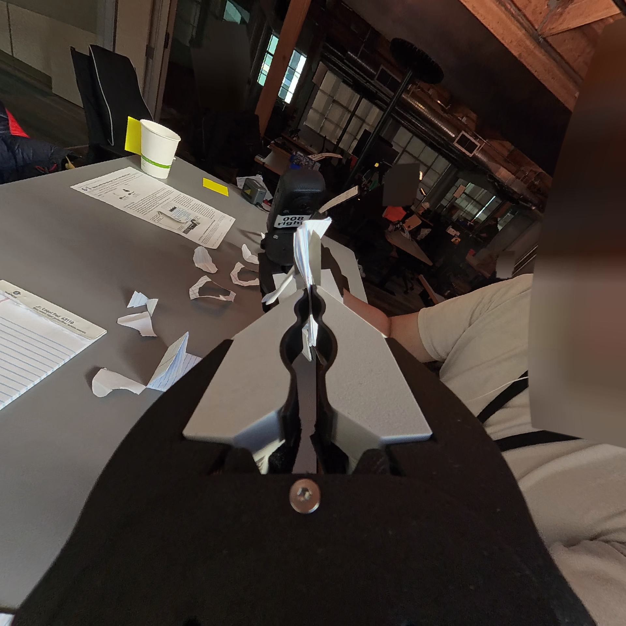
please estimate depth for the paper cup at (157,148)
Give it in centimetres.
approx. 65.5 cm
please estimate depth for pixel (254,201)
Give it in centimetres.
approx. 89.5 cm
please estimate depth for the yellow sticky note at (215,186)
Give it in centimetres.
approx. 85.9 cm
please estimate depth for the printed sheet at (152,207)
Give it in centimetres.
approx. 59.0 cm
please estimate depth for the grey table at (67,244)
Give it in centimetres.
approx. 40.2 cm
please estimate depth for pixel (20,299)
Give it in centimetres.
approx. 30.6 cm
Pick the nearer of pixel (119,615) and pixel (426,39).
pixel (119,615)
